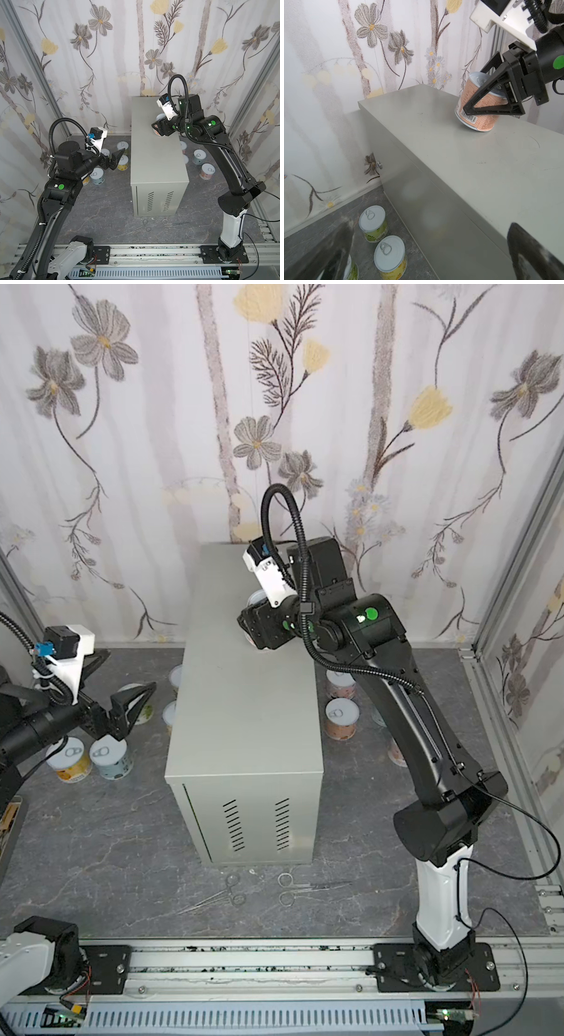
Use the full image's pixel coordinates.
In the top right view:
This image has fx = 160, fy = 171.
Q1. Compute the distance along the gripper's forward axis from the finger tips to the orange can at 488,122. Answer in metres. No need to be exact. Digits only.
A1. 0.17

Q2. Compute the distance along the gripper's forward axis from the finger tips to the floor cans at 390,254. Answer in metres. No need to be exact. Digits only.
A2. 0.16

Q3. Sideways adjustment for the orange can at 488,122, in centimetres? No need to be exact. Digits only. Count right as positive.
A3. 10

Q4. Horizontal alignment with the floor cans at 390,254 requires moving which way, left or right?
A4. left

